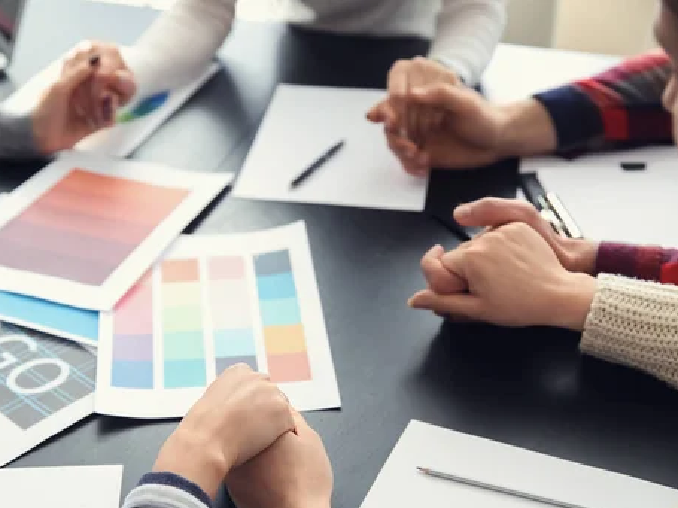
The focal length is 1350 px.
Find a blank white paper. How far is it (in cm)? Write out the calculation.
Location: (312, 137)
Opposite edges: (257, 133), (426, 182)
Size in the image = √((426 - 257)² + (182 - 133)²) = 176 px
Physical size ≈ 18.3 cm
Depth = focal length · physical size / size in the image = 1350 · 18.3 / 176 = 140.4 cm
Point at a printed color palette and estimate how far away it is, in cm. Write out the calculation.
Location: (218, 326)
Opposite edges: (99, 365), (316, 291)
Size in the image = √((316 - 99)² + (365 - 291)²) = 229 px
Physical size ≈ 20.2 cm
Depth = focal length · physical size / size in the image = 1350 · 20.2 / 229 = 119.1 cm
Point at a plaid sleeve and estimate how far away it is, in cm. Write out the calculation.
Location: (613, 108)
Opposite edges: (555, 127), (665, 87)
Size in the image = √((665 - 555)² + (127 - 87)²) = 117 px
Physical size ≈ 11.9 cm
Depth = focal length · physical size / size in the image = 1350 · 11.9 / 117 = 137.3 cm
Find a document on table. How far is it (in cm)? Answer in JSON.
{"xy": [79, 230], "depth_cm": 129.3}
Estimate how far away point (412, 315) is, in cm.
119.2
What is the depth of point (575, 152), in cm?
136.8
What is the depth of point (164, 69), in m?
1.496
